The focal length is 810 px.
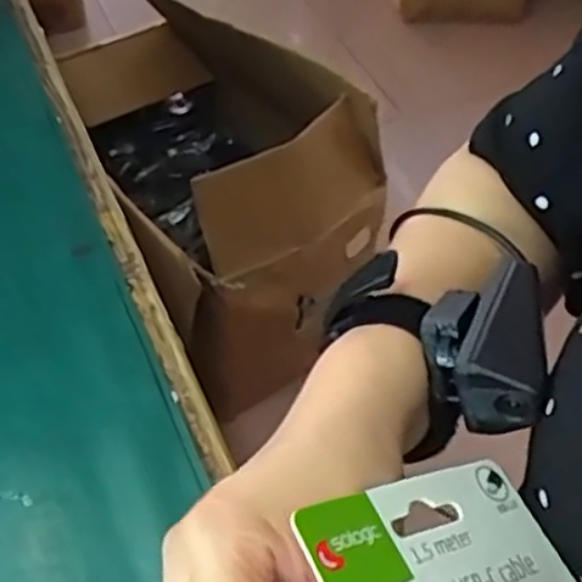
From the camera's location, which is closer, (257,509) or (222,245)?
(257,509)

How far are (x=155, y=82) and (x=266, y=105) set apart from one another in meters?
0.224

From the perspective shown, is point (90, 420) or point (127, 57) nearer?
point (90, 420)

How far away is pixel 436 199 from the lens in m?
0.392

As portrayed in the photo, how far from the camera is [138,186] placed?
4.286 feet

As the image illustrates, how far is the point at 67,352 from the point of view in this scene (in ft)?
1.213

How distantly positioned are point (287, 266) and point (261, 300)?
5.7 centimetres

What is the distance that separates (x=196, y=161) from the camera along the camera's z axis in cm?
139.8

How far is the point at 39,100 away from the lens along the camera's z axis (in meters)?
0.489

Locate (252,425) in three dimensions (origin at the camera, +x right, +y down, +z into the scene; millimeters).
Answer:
(-61, 210, 1263)

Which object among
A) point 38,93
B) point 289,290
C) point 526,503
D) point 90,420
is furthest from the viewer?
point 289,290

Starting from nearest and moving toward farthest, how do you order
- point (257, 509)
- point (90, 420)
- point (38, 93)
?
point (257, 509) < point (90, 420) < point (38, 93)

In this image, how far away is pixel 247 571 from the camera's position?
22.2 cm

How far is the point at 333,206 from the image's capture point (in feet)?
3.534

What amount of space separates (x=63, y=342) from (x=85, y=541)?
100mm

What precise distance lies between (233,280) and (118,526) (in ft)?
2.346

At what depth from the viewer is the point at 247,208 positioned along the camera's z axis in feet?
3.260

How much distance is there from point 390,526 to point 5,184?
0.299 meters

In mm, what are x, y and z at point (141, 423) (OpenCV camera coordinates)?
(-64, 57, 346)

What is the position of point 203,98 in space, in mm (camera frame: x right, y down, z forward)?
(-154, -339, 1423)

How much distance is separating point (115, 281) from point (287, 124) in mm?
1071

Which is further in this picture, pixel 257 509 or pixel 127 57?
pixel 127 57

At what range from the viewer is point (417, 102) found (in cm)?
188.0
